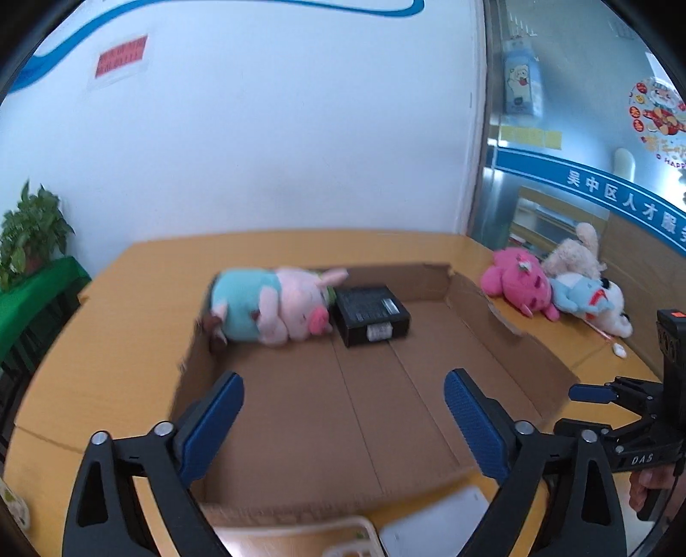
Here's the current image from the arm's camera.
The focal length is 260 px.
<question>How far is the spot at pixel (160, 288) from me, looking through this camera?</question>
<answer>Looks like 19.0 in.</answer>
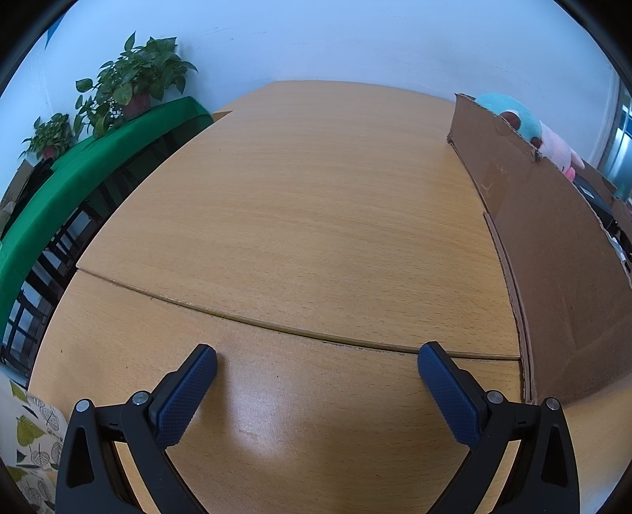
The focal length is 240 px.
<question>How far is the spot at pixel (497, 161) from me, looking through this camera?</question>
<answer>Looks like 5.9 in.</answer>
